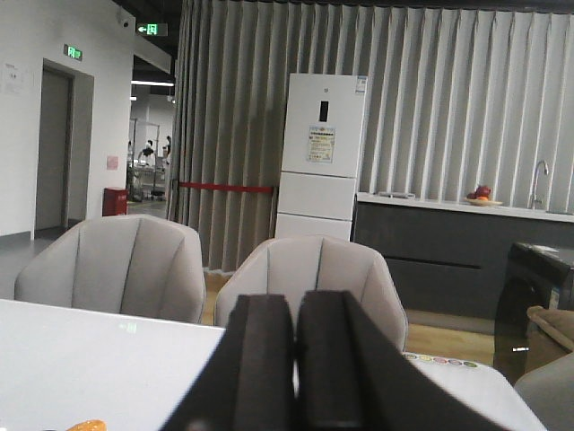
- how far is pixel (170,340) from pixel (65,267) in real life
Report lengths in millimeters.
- I get 524 millimeters.
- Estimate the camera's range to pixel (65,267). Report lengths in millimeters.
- 1192 millimeters or so.
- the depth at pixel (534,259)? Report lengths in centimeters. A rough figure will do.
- Depth: 187 centimeters.
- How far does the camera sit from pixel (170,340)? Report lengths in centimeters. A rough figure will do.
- Around 84 centimeters.
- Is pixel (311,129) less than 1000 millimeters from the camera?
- nope
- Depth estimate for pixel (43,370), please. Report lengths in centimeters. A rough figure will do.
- It's about 69 centimeters away.
